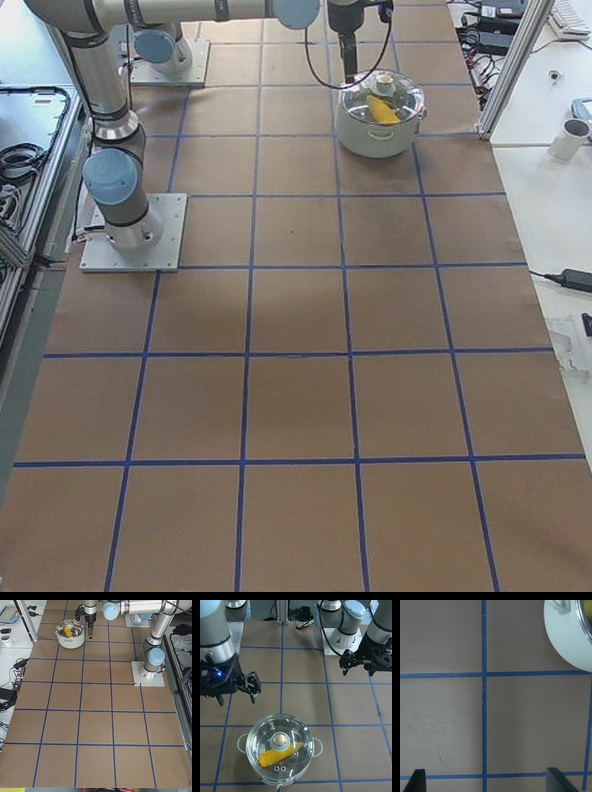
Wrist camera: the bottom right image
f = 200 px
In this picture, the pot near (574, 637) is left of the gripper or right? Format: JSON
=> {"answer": "right"}
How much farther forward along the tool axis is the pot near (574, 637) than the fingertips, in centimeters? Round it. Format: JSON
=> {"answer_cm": 16}
